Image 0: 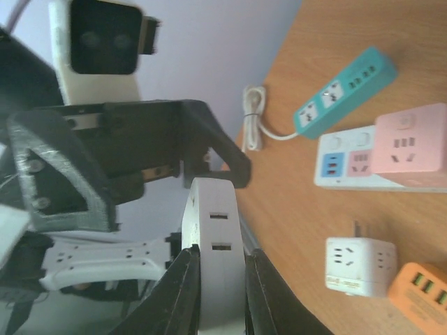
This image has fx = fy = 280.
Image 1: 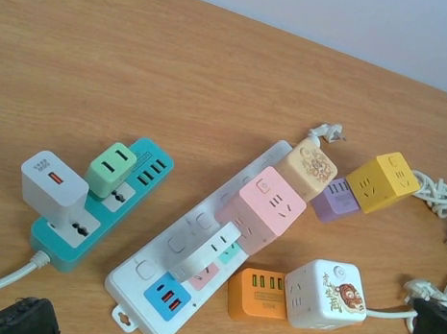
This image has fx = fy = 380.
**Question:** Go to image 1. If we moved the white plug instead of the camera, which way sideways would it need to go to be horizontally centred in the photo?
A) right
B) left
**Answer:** A

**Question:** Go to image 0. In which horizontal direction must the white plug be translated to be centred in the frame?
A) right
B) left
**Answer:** B

